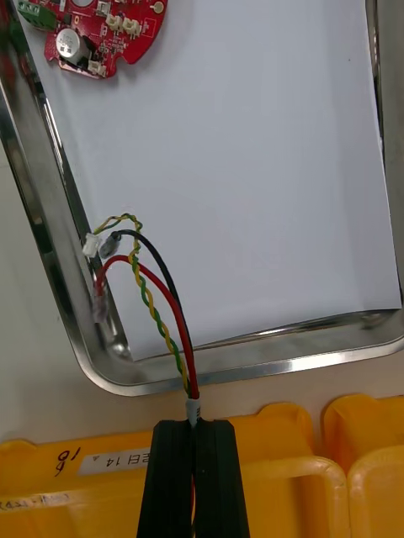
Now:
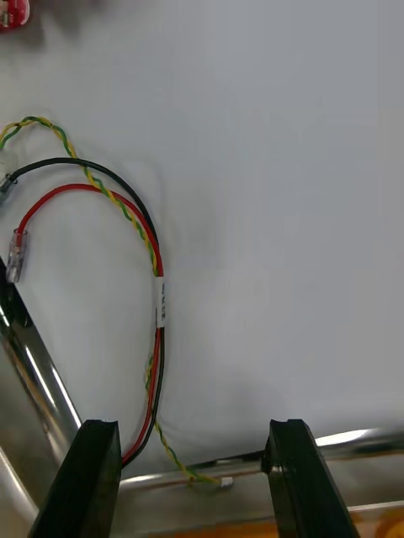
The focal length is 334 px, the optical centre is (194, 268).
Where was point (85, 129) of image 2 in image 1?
[135, 126]
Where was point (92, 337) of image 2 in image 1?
[130, 250]
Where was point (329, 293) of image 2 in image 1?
[270, 221]
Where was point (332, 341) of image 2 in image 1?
[274, 254]
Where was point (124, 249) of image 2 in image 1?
[152, 193]
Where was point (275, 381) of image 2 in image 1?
[241, 282]
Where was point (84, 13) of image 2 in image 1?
[139, 70]
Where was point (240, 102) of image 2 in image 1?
[215, 113]
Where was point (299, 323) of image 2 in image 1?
[253, 241]
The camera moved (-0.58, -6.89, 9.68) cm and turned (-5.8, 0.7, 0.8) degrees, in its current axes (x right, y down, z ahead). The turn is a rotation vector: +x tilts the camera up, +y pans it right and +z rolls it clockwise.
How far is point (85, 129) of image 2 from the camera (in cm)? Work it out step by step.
Match in image 1: (135, 126)
Lens distortion: small
With the camera's turn undone = (135, 126) rotated by (5.8, -0.7, -0.8) degrees = (125, 85)
Parallax in y = 85 - 129 = -44 px
Pixels from centre = 85 - 268 = -183 px
Depth = (focal length * move down - pixels from centre * move ahead) / parallax = (334 * (-6.89) - (-183) * 9.68) / (-44) = (-2301.26 - (-1771.44)) / (-44) = -529.82 / (-44) = 12.0 cm
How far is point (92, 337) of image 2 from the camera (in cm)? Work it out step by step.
Match in image 1: (130, 250)
Lens distortion: small
With the camera's turn undone = (130, 250) rotated by (5.8, -0.7, -0.8) degrees = (125, 217)
Parallax in y = 217 - 337 = -120 px
Pixels from centre = 217 - 268 = -51 px
Depth = (focal length * move down - pixels from centre * move ahead) / parallax = (334 * (-6.89) - (-51) * 9.68) / (-120) = (-2301.26 - (-493.68)) / (-120) = -1807.58 / (-120) = 15.1 cm
